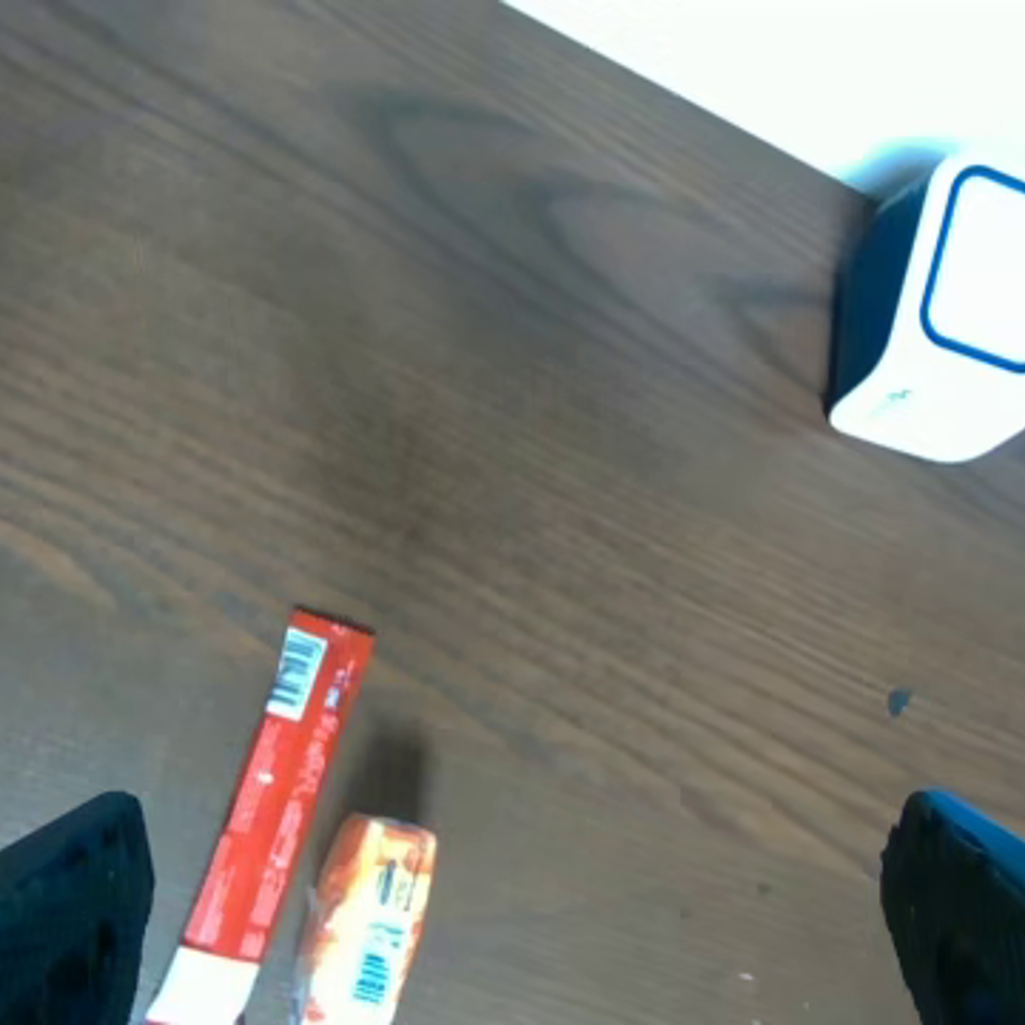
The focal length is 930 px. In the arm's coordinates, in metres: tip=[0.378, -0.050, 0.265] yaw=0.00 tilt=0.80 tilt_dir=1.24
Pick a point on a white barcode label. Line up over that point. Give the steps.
White barcode label: at (300, 667)
Where the gripper would land: (269, 800)
Error right in the picture ≈ 0.008 m
Error up in the picture ≈ 0.048 m
Picture right, in the arm's axes = (cos(yaw), sin(yaw)) = (cos(0.00), sin(0.00)) = (1.000, 0.000)
Picture up, in the arm's axes = (-sin(yaw), cos(yaw)) = (0.000, 1.000)
Move = error right * picture right + error up * picture up = 0.008 * (1.000, 0.000) + 0.048 * (0.000, 1.000) = (0.008, 0.048) m
New position = tip + move = (0.378, -0.050) + (0.008, 0.048) = (0.386, -0.002) m
Length of the move = sqrt(0.008^2 + 0.048^2) = 0.049 m
Lined up already (within 0.02 m)? 0.049 >= 0.02, so no
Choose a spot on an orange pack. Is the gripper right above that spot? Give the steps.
Orange pack: at (363, 938)
Where the gripper would land: (269, 800)
Error right in the picture ≈ 0.029 m
Error up in the picture ≈ -0.041 m
Picture right, in the arm's axes = (cos(yaw), sin(yaw)) = (cos(0.00), sin(0.00)) = (1.000, 0.000)
Picture up, in the arm's axes = (-sin(yaw), cos(yaw)) = (0.000, 1.000)
Move = error right * picture right + error up * picture up = 0.029 * (1.000, 0.000) + (-0.041) * (0.000, 1.000) = (0.029, -0.041) m
New position = tip + move = (0.378, -0.050) + (0.029, -0.041) = (0.407, -0.091) m
Length of the move = sqrt(0.029^2 + (-0.041)^2) = 0.050 m
Lined up (within 0.02 m)? 0.050 >= 0.02, so no
